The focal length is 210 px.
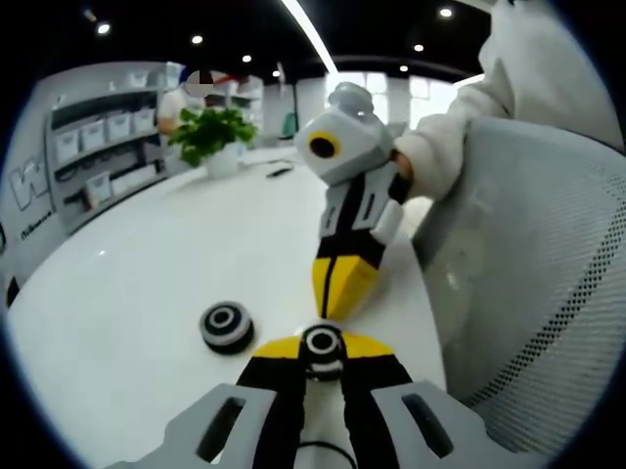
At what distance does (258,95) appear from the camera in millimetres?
3664

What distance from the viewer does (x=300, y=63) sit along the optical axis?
366.2cm

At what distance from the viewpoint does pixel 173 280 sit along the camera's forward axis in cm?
20.1

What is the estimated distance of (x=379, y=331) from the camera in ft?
0.475

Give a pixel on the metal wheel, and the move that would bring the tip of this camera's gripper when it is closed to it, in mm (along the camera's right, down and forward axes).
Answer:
[322,342], offset (-1, 6, 4)

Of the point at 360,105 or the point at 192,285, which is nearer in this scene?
the point at 360,105

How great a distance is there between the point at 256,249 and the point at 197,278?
0.084 m

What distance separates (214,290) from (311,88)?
17.847ft

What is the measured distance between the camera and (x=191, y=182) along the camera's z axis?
2.405 feet

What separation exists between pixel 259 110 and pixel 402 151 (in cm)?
476.4

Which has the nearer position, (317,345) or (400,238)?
(317,345)

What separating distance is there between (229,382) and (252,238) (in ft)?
0.659

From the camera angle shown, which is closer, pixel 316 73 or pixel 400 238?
pixel 400 238

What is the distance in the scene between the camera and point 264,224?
0.319m

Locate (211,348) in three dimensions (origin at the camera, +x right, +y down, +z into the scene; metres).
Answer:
(-0.080, 0.082, 0.125)

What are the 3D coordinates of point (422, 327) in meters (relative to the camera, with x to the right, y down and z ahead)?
(0.083, 0.071, 0.142)

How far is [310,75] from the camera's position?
156.08 inches

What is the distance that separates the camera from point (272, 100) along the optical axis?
4.039 meters
